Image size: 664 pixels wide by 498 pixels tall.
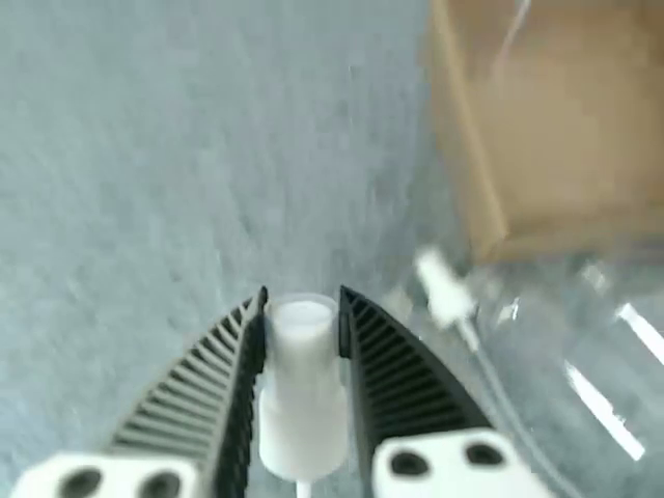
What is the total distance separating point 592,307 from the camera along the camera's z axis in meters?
0.29

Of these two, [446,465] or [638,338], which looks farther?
[638,338]

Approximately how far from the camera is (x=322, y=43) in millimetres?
410

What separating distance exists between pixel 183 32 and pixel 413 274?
304 mm

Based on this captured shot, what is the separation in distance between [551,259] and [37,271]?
0.35m

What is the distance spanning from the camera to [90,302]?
0.32m

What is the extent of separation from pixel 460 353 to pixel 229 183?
208mm

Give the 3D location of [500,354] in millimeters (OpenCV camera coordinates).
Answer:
(102, 61, 282)

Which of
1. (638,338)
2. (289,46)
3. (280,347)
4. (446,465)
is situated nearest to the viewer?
(446,465)

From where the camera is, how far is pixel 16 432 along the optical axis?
0.29 meters

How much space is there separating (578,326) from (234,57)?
341 mm

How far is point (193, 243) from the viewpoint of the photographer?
13.50 inches

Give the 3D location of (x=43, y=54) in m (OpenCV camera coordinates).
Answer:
(-0.252, -0.174, 0.410)

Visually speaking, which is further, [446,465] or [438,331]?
[438,331]

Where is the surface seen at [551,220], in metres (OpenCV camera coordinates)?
(0.152, -0.023, 0.324)

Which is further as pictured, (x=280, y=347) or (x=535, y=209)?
(x=535, y=209)

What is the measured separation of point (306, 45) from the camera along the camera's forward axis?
41.0 cm

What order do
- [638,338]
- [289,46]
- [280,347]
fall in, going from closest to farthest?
[280,347], [638,338], [289,46]

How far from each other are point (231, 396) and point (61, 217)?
0.32 metres

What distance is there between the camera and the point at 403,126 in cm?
36.3

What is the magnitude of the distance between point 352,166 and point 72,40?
0.28 metres

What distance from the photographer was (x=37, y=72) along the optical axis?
0.40 metres

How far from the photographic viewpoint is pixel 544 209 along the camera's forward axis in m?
0.33
